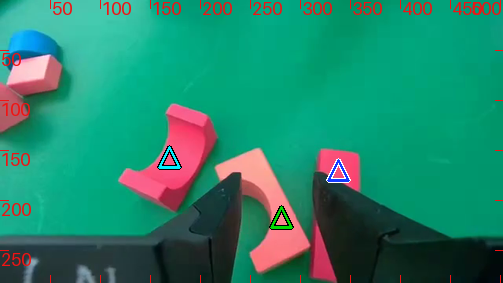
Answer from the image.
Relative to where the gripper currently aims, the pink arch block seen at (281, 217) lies 0 cm to the right and 3 cm down.
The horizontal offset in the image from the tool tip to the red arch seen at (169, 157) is 7 cm to the left.
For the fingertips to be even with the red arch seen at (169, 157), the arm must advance 6 cm.
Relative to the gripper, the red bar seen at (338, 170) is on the right.
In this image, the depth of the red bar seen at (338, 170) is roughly 15 cm.
